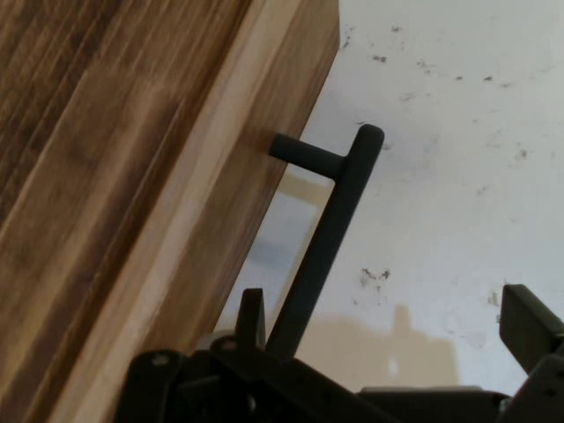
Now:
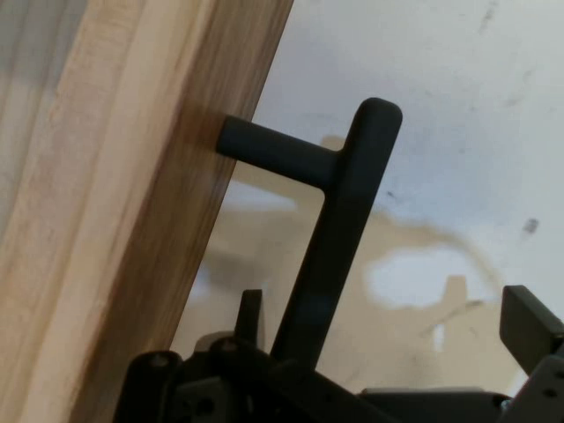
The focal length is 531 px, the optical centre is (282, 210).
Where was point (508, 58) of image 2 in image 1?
out of view
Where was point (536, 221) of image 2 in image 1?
out of view
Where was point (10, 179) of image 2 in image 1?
[376, 281]
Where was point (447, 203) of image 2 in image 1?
out of view
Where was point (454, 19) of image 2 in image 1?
out of view
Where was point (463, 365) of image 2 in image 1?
out of view
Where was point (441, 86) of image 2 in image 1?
out of view
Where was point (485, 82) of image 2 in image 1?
out of view
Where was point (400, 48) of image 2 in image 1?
out of view
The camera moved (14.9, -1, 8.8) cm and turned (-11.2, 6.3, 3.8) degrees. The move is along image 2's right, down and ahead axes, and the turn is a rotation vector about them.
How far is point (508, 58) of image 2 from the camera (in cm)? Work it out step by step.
Match in image 1: out of view, so can't triangulate
Estimated depth: about 24.0 cm
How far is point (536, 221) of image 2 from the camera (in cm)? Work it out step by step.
Match in image 1: out of view, so can't triangulate
Estimated depth: about 23.6 cm
